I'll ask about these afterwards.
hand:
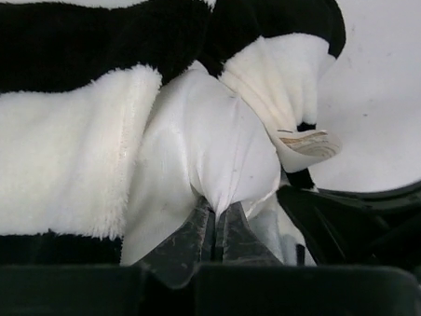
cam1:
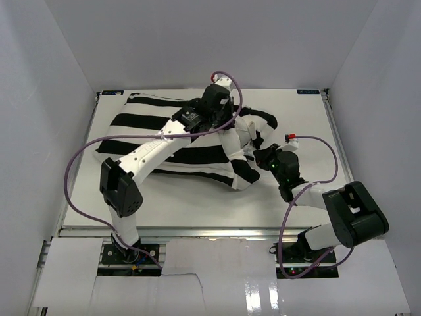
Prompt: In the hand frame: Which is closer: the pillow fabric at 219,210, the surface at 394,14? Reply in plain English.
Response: Looks like the pillow fabric at 219,210.

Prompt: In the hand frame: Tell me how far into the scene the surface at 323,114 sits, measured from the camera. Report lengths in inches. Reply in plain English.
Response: It's about 16.8 inches away.

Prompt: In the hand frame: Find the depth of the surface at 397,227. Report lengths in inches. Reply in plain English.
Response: Approximately 9.8 inches.

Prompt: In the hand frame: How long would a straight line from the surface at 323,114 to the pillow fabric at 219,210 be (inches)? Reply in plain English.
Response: Somewhere around 13.1 inches.

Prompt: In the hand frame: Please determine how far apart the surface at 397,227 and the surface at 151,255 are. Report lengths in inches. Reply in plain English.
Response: roughly 8.5 inches

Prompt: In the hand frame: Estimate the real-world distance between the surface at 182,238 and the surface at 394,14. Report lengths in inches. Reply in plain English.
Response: Looks like 18.9 inches.

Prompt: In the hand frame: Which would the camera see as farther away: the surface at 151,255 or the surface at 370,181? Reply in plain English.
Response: I think the surface at 370,181.

